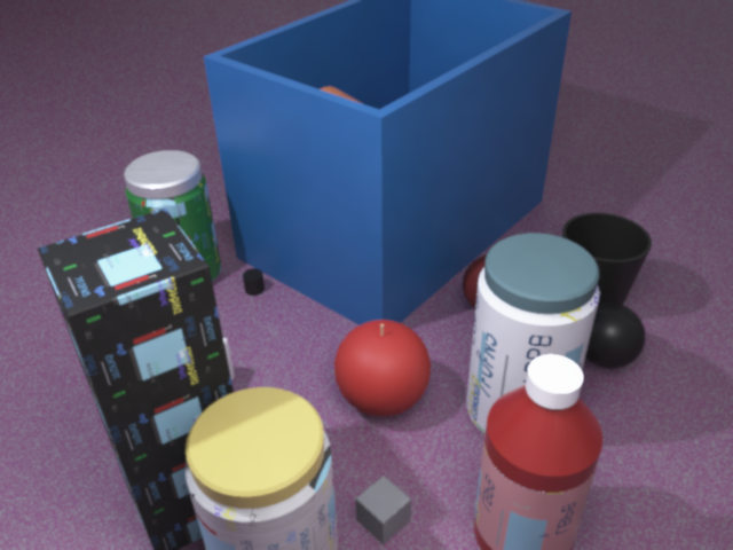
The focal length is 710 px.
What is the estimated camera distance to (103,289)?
1.187ft

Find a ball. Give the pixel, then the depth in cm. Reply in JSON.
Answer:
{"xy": [615, 337], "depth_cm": 58.2}

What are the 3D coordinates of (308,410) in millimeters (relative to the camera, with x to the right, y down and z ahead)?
(-34, 79, 414)

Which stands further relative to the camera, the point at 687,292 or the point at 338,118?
the point at 687,292

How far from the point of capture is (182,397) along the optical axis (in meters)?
0.416

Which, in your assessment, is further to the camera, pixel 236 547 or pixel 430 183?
pixel 430 183

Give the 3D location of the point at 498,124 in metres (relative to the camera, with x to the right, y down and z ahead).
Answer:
(0.125, -0.142, 0.669)

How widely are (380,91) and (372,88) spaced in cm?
1.7

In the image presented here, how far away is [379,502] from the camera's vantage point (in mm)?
485

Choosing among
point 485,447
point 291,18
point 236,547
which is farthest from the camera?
point 291,18

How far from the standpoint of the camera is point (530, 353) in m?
0.485

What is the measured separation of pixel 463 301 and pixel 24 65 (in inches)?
36.42

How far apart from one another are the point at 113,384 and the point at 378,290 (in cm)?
28.4

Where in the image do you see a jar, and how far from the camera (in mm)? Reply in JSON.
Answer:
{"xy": [528, 313], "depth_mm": 471}

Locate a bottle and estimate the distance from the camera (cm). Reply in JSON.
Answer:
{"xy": [537, 462], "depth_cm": 40.3}

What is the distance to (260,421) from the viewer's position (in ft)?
1.341

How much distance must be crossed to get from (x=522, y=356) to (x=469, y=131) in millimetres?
232

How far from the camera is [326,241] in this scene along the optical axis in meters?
0.636

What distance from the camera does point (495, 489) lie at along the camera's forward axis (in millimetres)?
436

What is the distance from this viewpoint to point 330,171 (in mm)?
585
